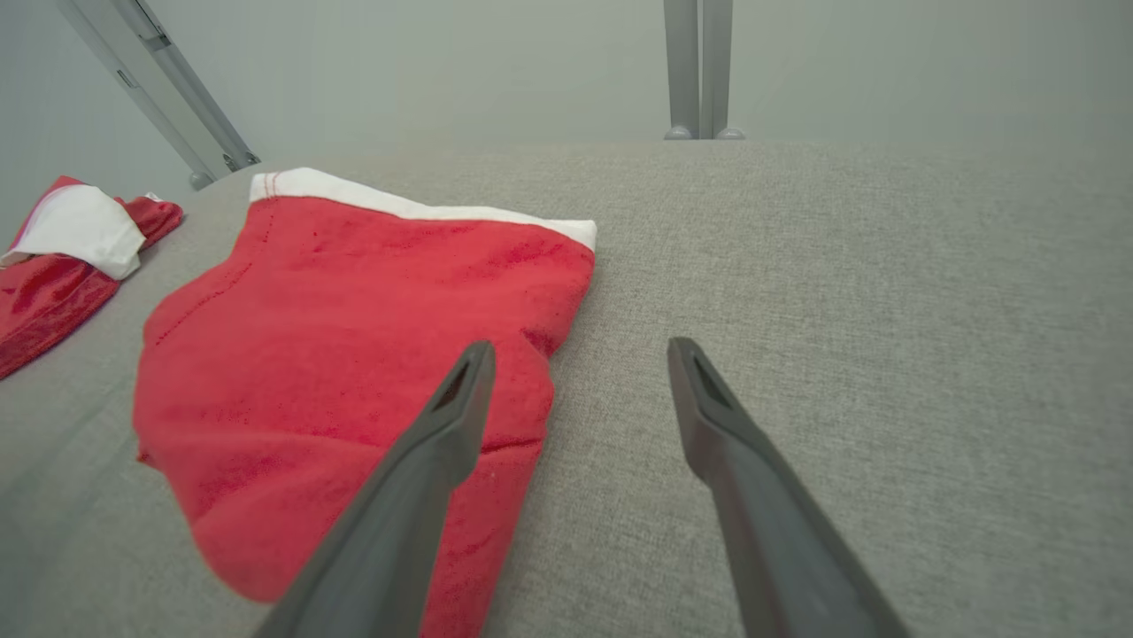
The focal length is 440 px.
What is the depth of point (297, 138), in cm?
90.1
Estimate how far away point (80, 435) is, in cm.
22.2
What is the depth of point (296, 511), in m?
0.10
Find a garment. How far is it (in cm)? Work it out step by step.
Pixel: (304, 344)
Endpoints: (143, 351), (543, 436)
Span in pixels = sqrt((543 - 143)^2 + (436 - 351)^2) = 409 px
True span ≈ 14.0 cm
Depth = focal length * true span / span in pixels = 440 * 14.0 / 409 = 15.1 cm
